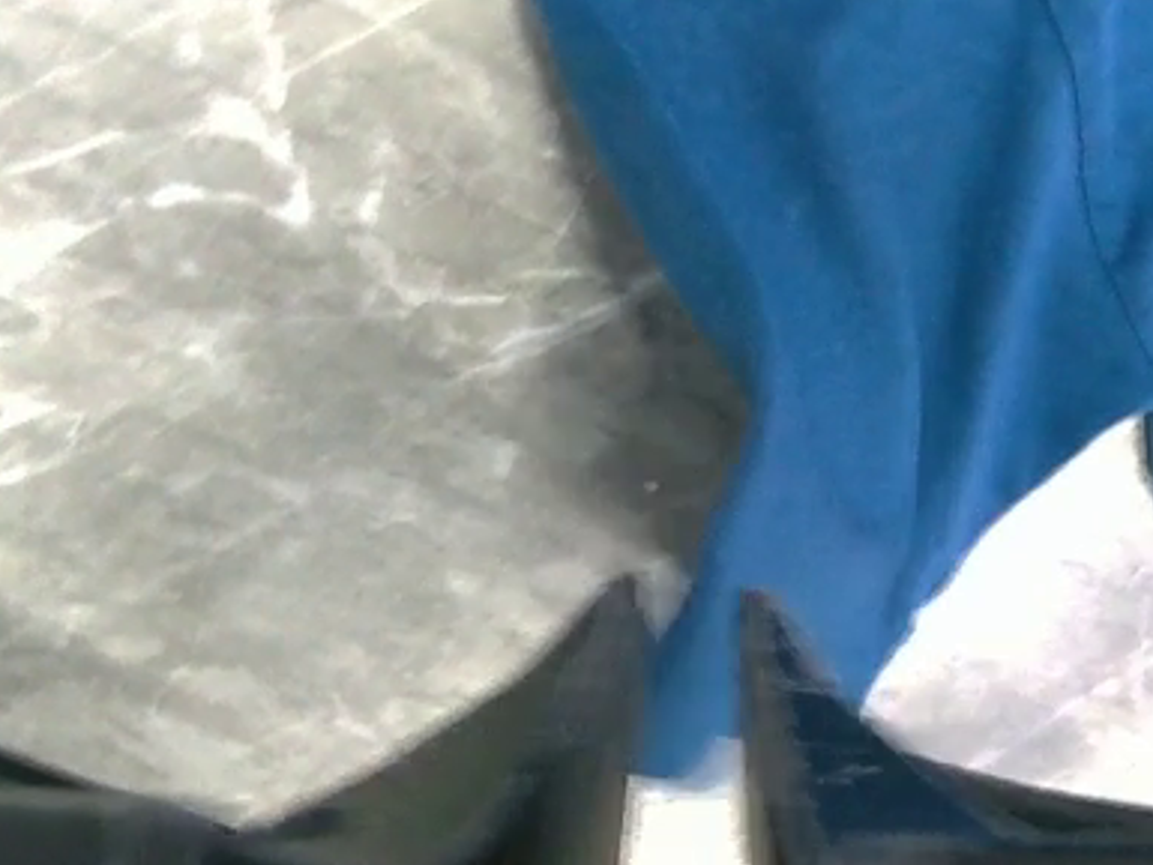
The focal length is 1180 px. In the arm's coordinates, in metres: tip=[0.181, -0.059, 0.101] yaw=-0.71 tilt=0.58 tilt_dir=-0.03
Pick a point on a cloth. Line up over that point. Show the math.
Cloth: at (1043, 91)
Spot straight below the gripper: (481, 337)
Offset right in the picture: about 0.116 m
Offset up in the picture: about 0.038 m
Picture right, in the arm's axes = (cos(yaw), sin(yaw)) = (cos(-0.71), sin(-0.71)) = (0.758, -0.652)
Picture up, in the arm's axes = (-sin(yaw), cos(yaw)) = (0.652, 0.758)
Move = offset right * picture right + offset up * picture up = 0.116 * (0.758, -0.652) + 0.038 * (0.652, 0.758) = (0.113, -0.047) m
Target = tip + move = (0.181, -0.059) + (0.113, -0.047) = (0.294, -0.106) m
Length of the move = sqrt(0.113^2 + (-0.047)^2) = 0.122 m
Already lined up (within 0.02 m)? 0.122 >= 0.02, so no
